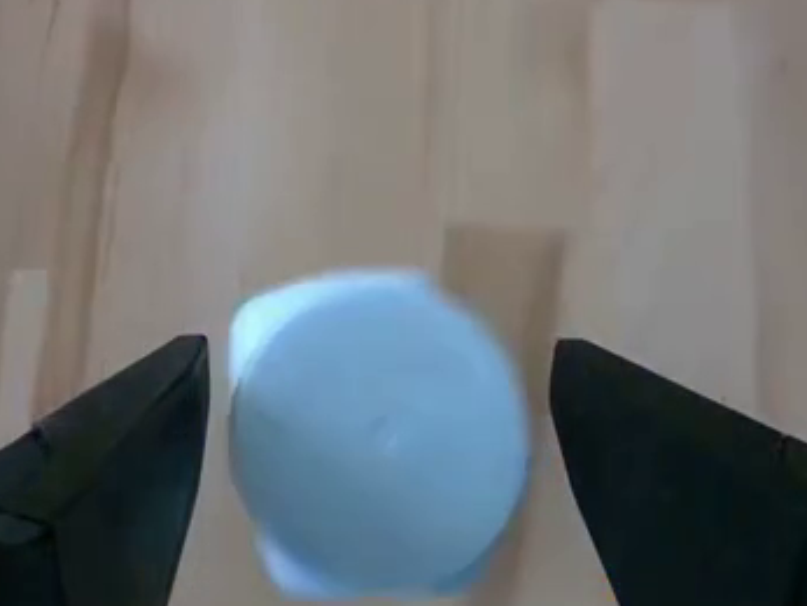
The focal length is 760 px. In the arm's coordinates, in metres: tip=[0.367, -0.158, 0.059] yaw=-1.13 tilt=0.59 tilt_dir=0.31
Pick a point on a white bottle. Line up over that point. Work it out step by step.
White bottle: pixel (376, 430)
Where the gripper would land: (396, 375)
Offset right in the picture ≈ -0.005 m
Offset up in the picture ≈ -0.008 m
Picture right, in the arm's axes = (cos(yaw), sin(yaw)) = (cos(-1.13), sin(-1.13)) = (0.427, -0.904)
Picture up, in the arm's axes = (-sin(yaw), cos(yaw)) = (0.904, 0.427)
Move = offset right · picture right + offset up · picture up = -0.005 · (0.427, -0.904) + (-0.008) · (0.904, 0.427) = (-0.009, 0.001) m
Target = tip + move = (0.367, -0.158) + (-0.009, 0.001) = (0.358, -0.157) m
Length of the move = √((-0.009)² + 0.001²) = 0.009 m
Lined up already (within 0.02 m)? 0.009 < 0.02, so yes
